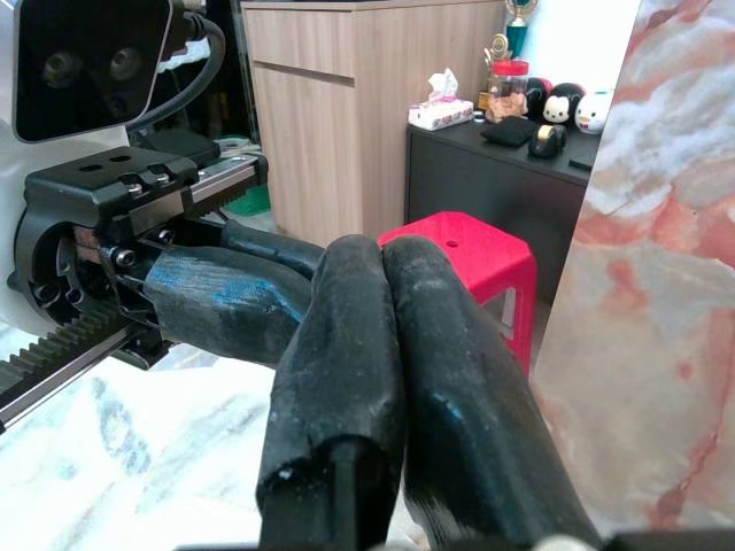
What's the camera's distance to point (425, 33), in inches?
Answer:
38.0 inches
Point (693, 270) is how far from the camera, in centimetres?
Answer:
31.0 centimetres
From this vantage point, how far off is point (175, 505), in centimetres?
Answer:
87.5 centimetres
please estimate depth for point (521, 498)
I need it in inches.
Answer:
2.4 inches
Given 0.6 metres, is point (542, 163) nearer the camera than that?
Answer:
No
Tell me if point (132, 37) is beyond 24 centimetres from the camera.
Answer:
No
